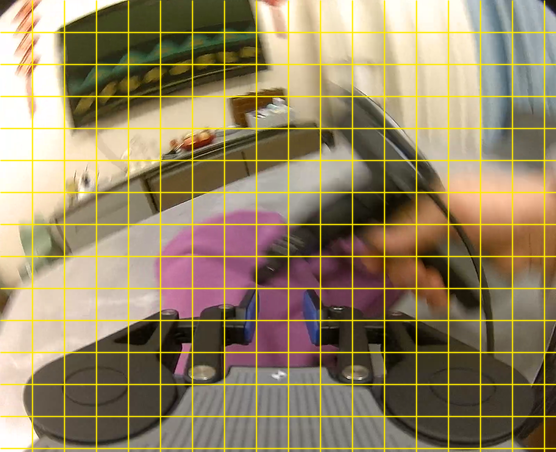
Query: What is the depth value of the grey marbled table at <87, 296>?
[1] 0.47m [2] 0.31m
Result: [2]
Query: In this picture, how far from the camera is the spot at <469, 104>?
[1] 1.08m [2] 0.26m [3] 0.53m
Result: [1]
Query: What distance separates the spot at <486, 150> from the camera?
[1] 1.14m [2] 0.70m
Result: [1]
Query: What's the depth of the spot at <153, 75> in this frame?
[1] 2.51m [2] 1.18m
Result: [2]
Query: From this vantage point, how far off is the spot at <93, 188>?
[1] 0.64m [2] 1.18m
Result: [2]
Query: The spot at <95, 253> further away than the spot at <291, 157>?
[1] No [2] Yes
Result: [1]
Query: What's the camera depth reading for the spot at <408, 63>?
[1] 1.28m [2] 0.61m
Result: [1]
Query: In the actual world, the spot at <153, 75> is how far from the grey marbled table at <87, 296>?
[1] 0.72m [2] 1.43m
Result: [2]
